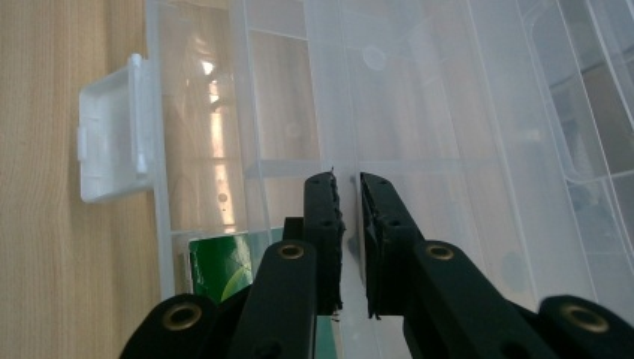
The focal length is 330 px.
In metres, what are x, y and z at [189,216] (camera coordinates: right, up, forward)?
(-0.097, -0.028, 0.247)

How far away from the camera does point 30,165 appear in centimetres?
20.6

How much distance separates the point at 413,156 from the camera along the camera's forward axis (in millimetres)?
188

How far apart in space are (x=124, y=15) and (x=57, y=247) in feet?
0.608

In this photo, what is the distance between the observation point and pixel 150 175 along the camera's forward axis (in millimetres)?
153

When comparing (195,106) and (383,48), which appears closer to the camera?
(383,48)

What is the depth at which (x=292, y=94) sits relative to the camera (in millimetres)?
227

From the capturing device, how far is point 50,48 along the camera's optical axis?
229 millimetres

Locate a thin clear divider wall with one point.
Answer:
[346,112]

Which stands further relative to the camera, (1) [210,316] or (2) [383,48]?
(2) [383,48]

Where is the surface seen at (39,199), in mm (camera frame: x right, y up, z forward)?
(-175, -13, 204)

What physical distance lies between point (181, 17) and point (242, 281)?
239 mm

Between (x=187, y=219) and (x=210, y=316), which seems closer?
(x=210, y=316)

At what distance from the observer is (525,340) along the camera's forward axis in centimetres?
4.9

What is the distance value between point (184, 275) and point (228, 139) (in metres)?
0.137

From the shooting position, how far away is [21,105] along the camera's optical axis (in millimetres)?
212

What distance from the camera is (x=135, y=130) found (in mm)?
153

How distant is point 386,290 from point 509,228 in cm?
15.6
